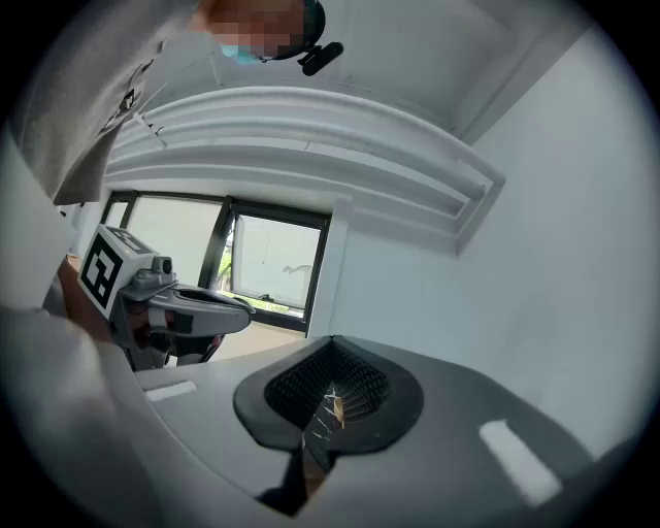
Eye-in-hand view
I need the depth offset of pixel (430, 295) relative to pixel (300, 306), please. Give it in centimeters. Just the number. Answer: -38.4
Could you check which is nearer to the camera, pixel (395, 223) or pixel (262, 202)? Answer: pixel (395, 223)
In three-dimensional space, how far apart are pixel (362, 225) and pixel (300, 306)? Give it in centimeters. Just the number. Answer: 88.4
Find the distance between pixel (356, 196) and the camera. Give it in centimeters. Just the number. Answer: 101.1
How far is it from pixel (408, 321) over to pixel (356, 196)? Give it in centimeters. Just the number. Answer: 91.0
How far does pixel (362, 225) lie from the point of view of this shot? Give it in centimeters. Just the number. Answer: 98.4
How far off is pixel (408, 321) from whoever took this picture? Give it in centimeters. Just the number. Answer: 93.1
